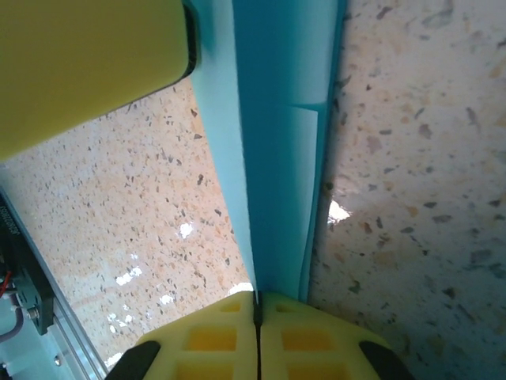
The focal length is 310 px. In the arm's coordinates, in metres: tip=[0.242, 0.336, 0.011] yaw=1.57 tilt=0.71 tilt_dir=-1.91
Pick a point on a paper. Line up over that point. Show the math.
Paper: pixel (277, 158)
Going straight down, the gripper lands at: (267, 301)
Offset right in the image: about 0.009 m
Offset up in the image: about 0.046 m
Image right, in the arm's axes = (cos(yaw), sin(yaw)) = (cos(1.57), sin(1.57)) = (0.001, 1.000)
Image up, in the arm's axes = (-sin(yaw), cos(yaw)) = (-1.000, 0.001)
Move = offset right * image right + offset up * image up = 0.009 * (0.001, 1.000) + 0.046 * (-1.000, 0.001) = (-0.046, 0.009) m
Goal = tip + move = (0.242, 0.336) + (-0.046, 0.009) = (0.196, 0.345) m
Distance to move = sqrt((-0.046)^2 + 0.009^2) = 0.047 m
Lined up before moving (within 0.02 m)? 0.047 >= 0.02, so no
